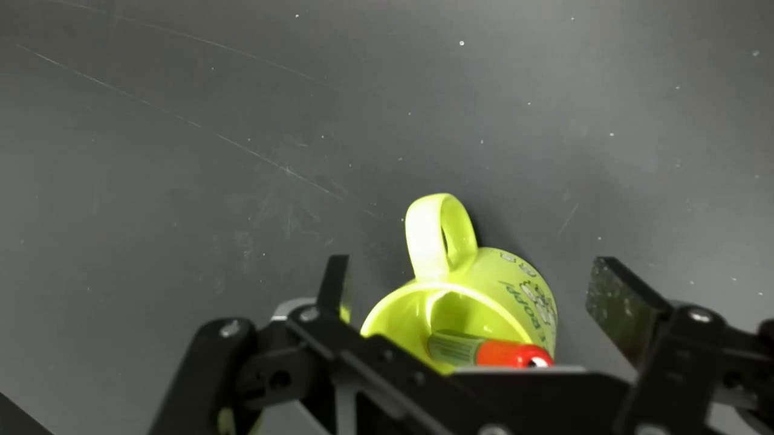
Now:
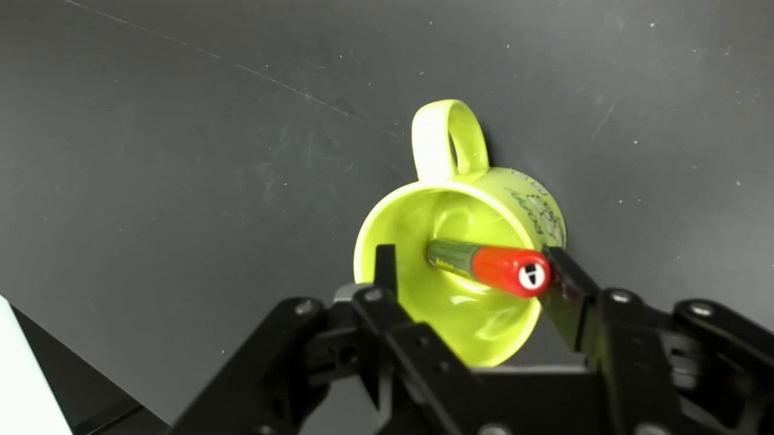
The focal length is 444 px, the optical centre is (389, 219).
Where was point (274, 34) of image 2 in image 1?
[258, 111]
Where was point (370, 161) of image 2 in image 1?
[350, 237]
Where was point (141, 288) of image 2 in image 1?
[105, 349]
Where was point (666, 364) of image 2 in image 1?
on the gripper
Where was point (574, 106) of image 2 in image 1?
[543, 201]
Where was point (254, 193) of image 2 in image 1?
[231, 261]
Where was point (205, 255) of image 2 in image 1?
[176, 320]
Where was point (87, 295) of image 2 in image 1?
[46, 354]
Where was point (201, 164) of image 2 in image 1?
[177, 228]
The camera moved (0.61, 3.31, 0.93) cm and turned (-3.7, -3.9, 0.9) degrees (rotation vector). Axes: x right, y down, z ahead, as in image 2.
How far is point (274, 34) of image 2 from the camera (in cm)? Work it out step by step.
In image 1: (258, 111)
Lens distortion: small
Corrected for the turn = (258, 111) rotated by (3.7, 3.9, -0.9) degrees = (286, 84)
Parallax in y = 84 - 34 = 50 px
Pixels from centre = 84 - 219 = -135 px
Depth = (focal length * move down - pixels from centre * move ahead) / parallax = (444 * 3.31 - (-135) * 0.93) / 50 = (1469.64 - (-125.55)) / 50 = 1595.19 / 50 = 31.9 cm
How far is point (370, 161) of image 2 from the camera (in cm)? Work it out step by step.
In image 1: (350, 237)
Lens distortion: small
Corrected for the turn = (350, 237) rotated by (3.7, 3.9, -0.9) degrees = (380, 209)
Parallax in y = 209 - 161 = 48 px
Pixels from centre = 209 - 219 = -10 px
Depth = (focal length * move down - pixels from centre * move ahead) / parallax = (444 * 3.31 - (-10) * 0.93) / 48 = (1469.64 - (-9.3)) / 48 = 1478.94 / 48 = 30.8 cm
